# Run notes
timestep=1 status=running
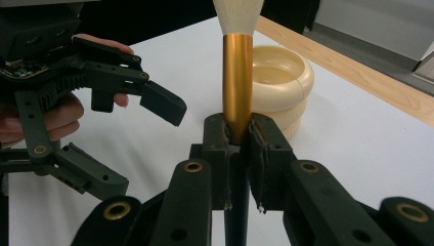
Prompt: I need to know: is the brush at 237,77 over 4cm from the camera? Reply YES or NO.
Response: YES.

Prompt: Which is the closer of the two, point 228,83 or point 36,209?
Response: It looks like point 228,83 is nearer.

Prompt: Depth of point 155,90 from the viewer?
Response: It's 17.9cm away.

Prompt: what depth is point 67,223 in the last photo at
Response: Roughly 23.9cm from the viewpoint.

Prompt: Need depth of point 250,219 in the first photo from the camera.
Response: Looks like 23.2cm.

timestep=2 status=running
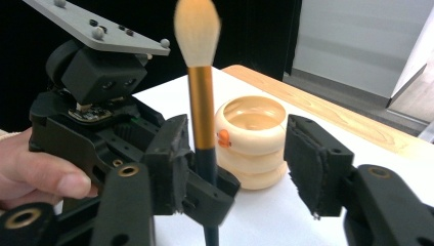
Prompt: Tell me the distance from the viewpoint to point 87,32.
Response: 11.4cm, roughly.

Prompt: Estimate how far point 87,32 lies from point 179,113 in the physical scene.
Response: About 34.2cm, straight-line.

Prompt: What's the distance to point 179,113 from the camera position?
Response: About 45.5cm from the camera.

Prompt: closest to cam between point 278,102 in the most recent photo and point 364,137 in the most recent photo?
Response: Looks like point 278,102 in the most recent photo.

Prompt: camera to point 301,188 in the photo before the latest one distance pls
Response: Roughly 6.3cm from the viewpoint.

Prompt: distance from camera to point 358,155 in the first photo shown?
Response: About 27.5cm.

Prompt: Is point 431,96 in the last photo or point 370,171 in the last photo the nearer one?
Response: Point 370,171 in the last photo.

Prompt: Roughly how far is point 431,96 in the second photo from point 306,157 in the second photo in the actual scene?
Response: My estimate is 206.1cm.

